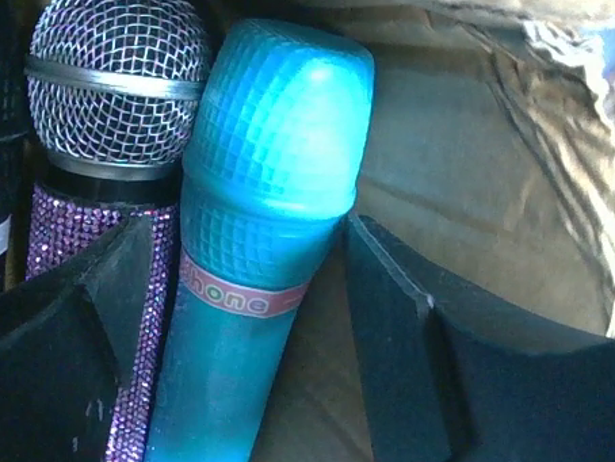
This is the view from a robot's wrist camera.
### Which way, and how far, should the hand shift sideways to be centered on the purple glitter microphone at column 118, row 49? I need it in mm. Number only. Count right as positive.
-22

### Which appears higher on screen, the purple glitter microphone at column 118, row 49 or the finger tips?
the purple glitter microphone at column 118, row 49

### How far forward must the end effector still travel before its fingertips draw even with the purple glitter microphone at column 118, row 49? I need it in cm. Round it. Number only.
2

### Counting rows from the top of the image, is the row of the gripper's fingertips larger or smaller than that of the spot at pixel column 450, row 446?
smaller

